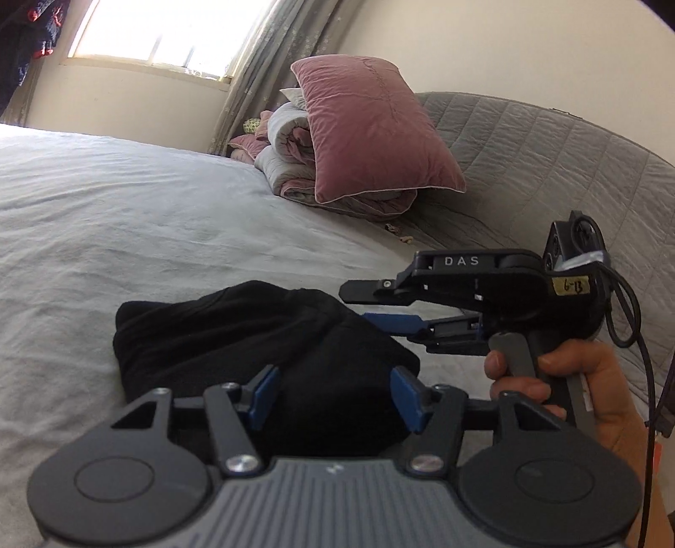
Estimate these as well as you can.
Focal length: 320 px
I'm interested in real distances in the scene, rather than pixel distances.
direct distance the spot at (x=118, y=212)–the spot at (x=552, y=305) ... 50.0 centimetres.
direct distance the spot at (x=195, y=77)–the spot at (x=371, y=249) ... 215.3 centimetres.
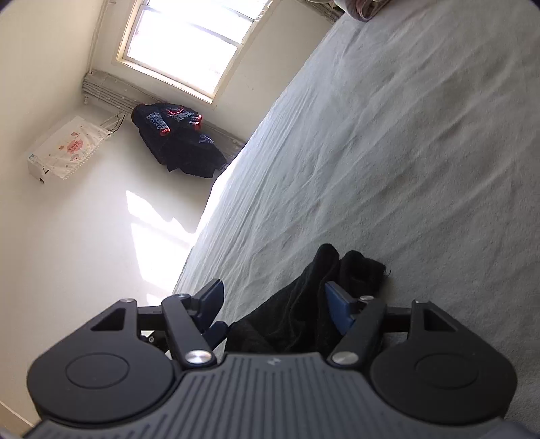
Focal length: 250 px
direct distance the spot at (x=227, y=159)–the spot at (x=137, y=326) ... 268.1 centimetres.
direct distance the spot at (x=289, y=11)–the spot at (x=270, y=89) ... 83.0 centimetres.
